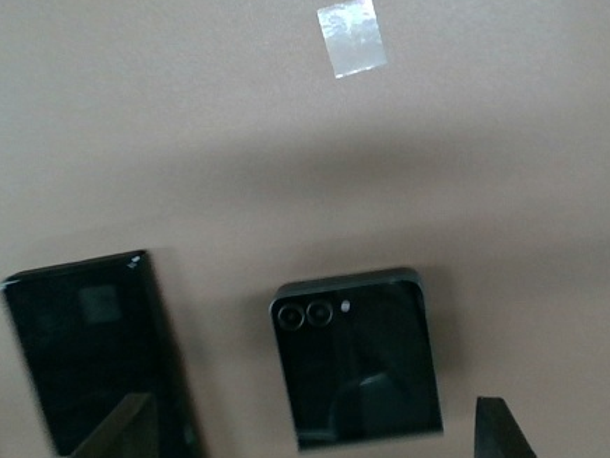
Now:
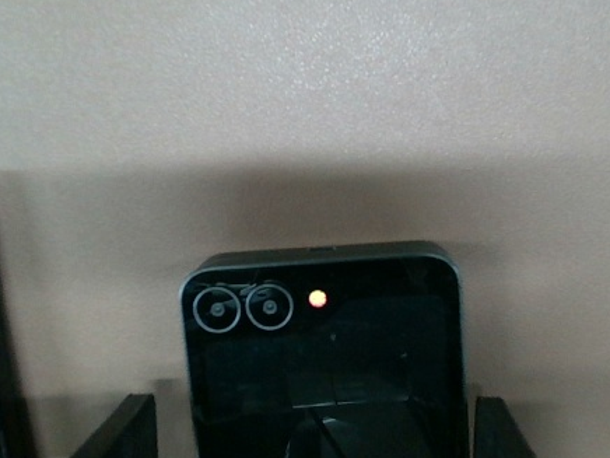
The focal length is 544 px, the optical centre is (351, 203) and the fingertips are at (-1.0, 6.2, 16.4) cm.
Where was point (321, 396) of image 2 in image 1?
[353, 366]
